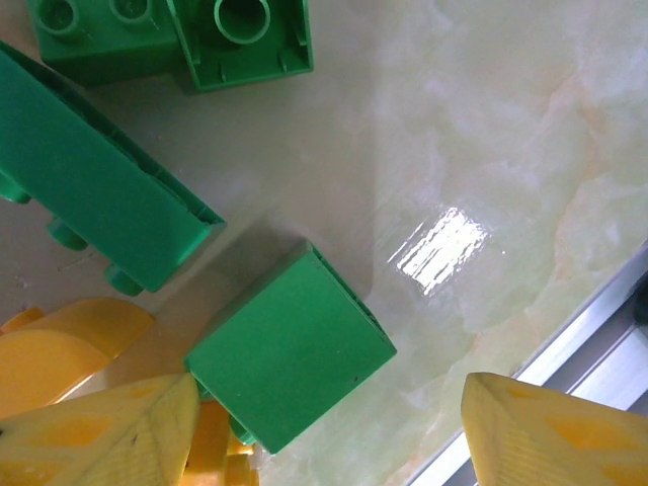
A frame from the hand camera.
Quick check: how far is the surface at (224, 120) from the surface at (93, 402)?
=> 0.077 meters
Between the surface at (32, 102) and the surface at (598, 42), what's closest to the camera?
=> the surface at (32, 102)
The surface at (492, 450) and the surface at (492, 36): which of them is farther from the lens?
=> the surface at (492, 36)
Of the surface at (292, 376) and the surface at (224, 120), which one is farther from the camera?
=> the surface at (224, 120)
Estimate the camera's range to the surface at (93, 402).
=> 0.074 meters
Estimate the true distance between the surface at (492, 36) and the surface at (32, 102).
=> 0.122 meters
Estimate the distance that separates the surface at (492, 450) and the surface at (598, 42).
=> 0.124 meters
